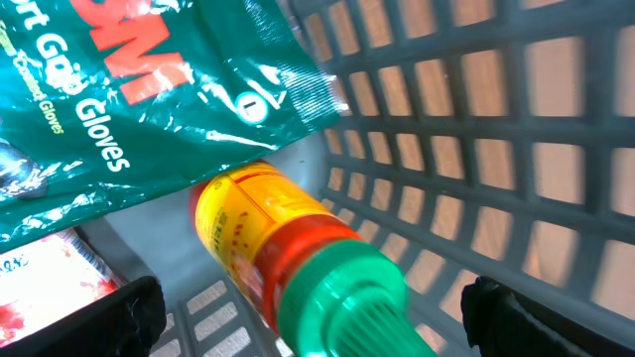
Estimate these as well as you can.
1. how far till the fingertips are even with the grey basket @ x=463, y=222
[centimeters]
Roughly 6 cm.
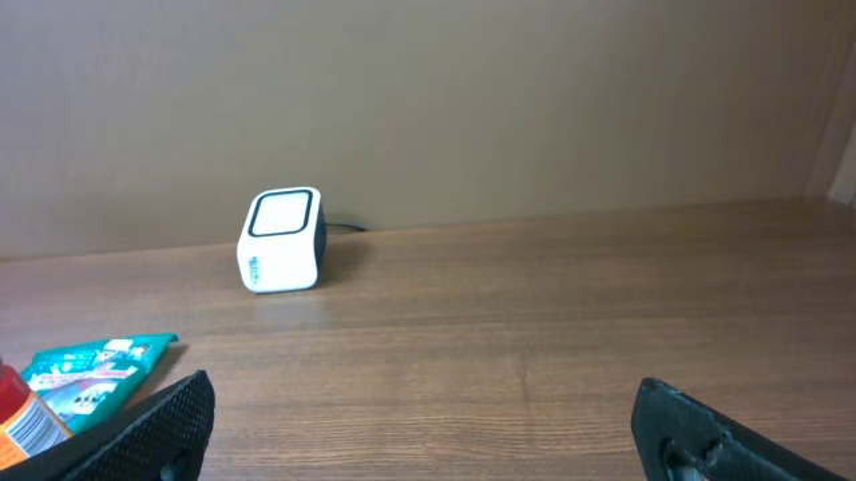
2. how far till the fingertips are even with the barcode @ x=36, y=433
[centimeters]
Roughly 8 cm.
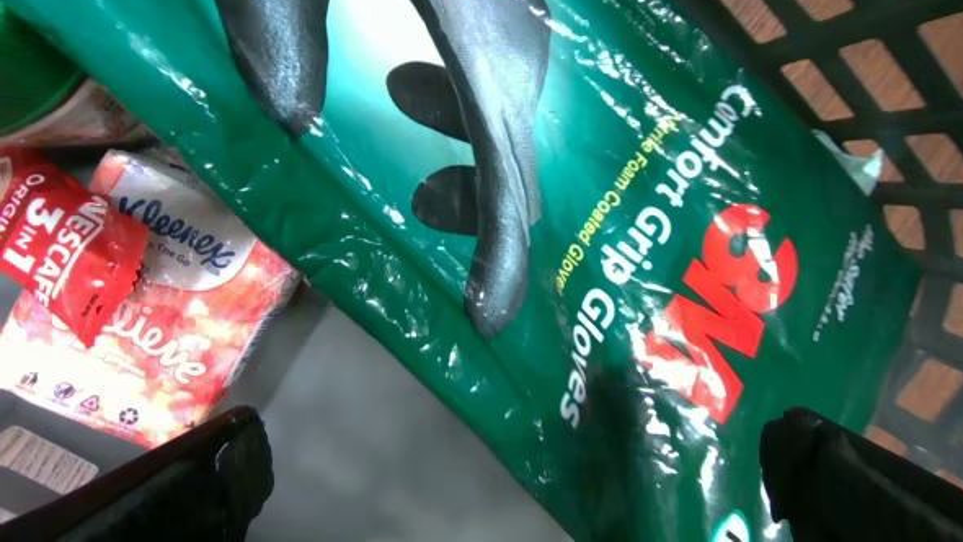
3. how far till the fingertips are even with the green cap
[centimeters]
Roughly 2 cm.
